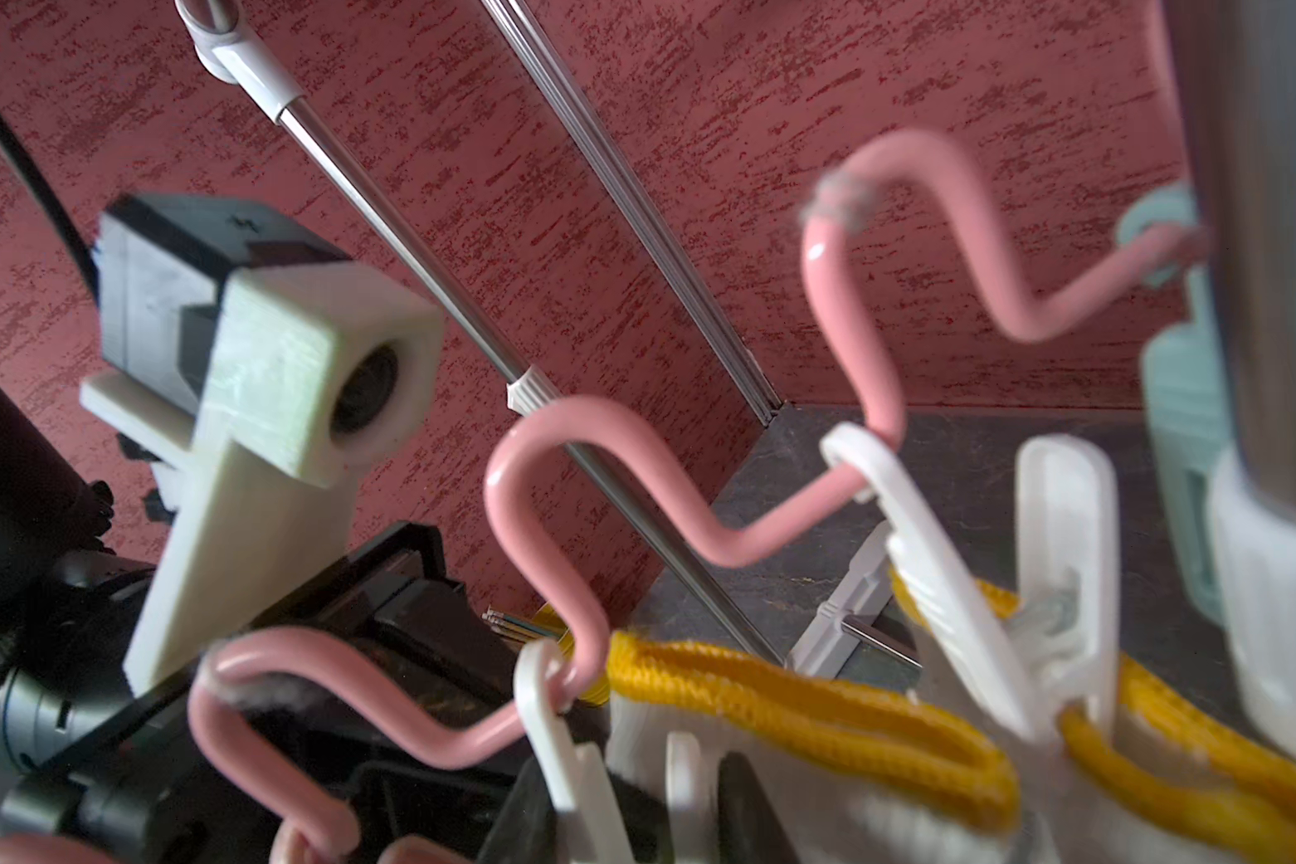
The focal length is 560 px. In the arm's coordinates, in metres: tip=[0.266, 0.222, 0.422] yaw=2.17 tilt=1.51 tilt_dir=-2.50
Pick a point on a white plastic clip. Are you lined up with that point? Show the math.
White plastic clip: pixel (573, 788)
Spot straight below the gripper: (644, 792)
Gap right in the picture ~ 0.002 m
Gap up in the picture ~ -0.008 m
Picture right, in the arm's axes = (cos(yaw), sin(yaw)) = (cos(2.17), sin(2.17)) = (-0.564, 0.826)
Picture up, in the arm's axes = (-sin(yaw), cos(yaw)) = (-0.826, -0.564)
Move = gap right * picture right + gap up * picture up = 0.002 * (-0.564, 0.826) + (-0.008) * (-0.826, -0.564) = (0.005, 0.006) m
Target = tip + move = (0.266, 0.222) + (0.005, 0.006) = (0.271, 0.228) m
Distance to move = sqrt(0.005**2 + 0.006**2) = 0.008 m
Lined up (within 0.02 m)? 0.008 < 0.02, so yes
